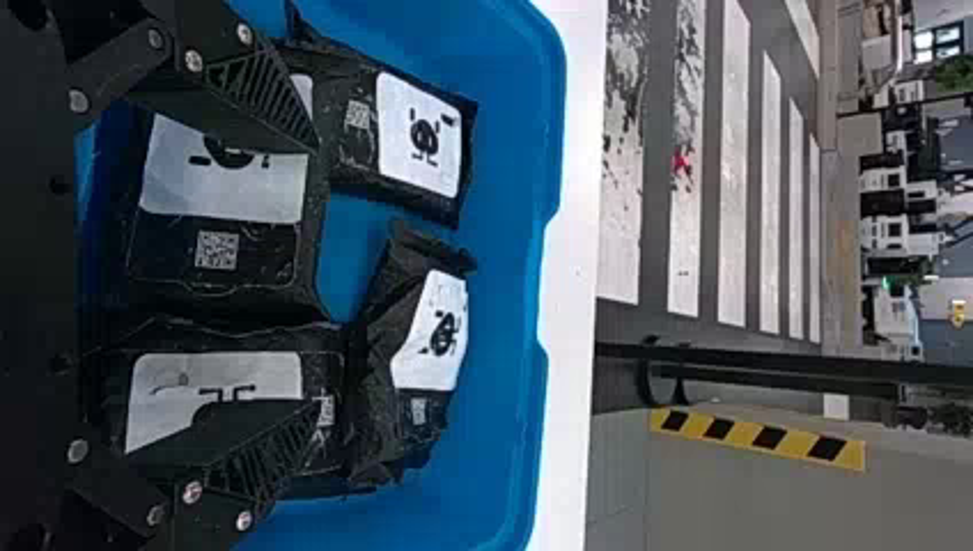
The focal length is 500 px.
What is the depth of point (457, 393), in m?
0.309
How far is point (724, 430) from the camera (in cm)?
203.5
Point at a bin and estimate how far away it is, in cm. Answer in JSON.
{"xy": [478, 47], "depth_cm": 31.6}
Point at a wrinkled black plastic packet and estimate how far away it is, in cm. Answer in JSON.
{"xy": [409, 334], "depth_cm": 25.9}
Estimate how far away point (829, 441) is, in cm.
177.7
